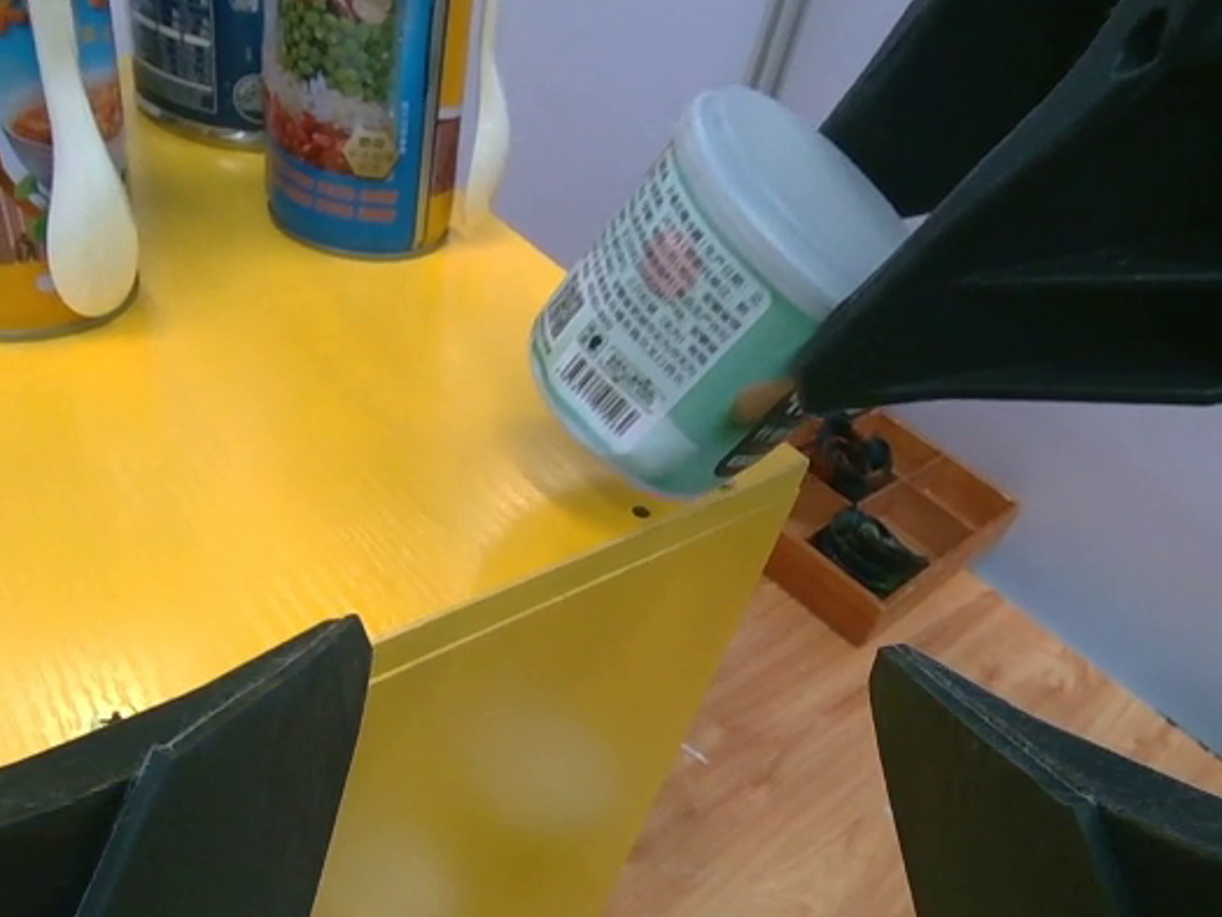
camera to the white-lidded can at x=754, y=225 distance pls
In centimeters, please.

~17 centimeters

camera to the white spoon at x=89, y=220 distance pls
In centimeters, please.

~22 centimeters

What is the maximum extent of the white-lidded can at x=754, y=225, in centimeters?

~9 centimeters

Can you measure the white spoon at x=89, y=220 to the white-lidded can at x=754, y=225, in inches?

~7 inches

